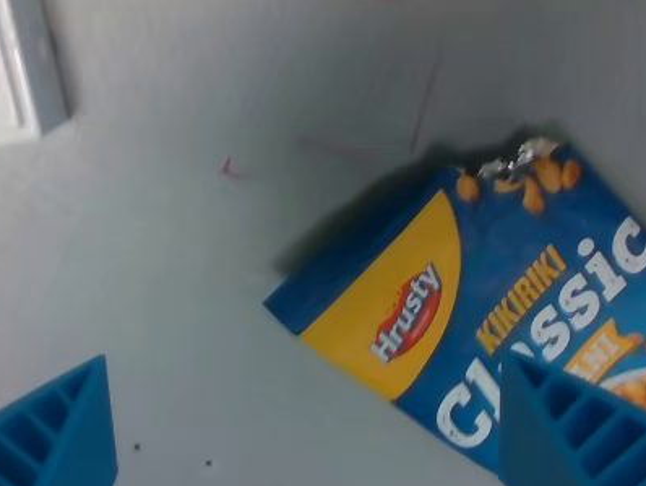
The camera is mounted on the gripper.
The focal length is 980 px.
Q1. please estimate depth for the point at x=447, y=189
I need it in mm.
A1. I'd estimate 411 mm.

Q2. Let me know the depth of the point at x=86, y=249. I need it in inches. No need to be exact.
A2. Roughly 17 in.

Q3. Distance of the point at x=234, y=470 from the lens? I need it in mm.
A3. That's 480 mm.

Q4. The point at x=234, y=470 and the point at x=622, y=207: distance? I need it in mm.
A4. Approximately 221 mm.

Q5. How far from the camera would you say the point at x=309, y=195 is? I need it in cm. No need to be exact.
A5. About 44 cm from the camera.

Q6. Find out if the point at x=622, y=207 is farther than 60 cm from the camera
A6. No

